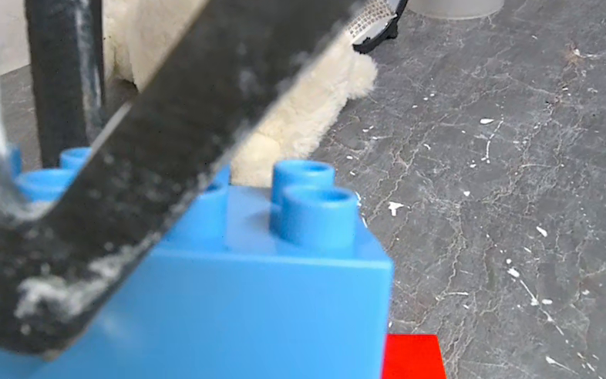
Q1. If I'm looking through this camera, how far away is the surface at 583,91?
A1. It's about 16.6 inches away.

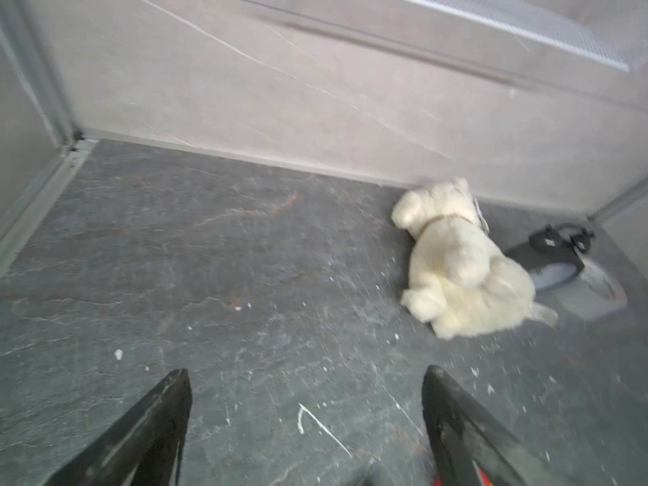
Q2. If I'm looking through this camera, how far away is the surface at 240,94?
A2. It's about 17.5 inches away.

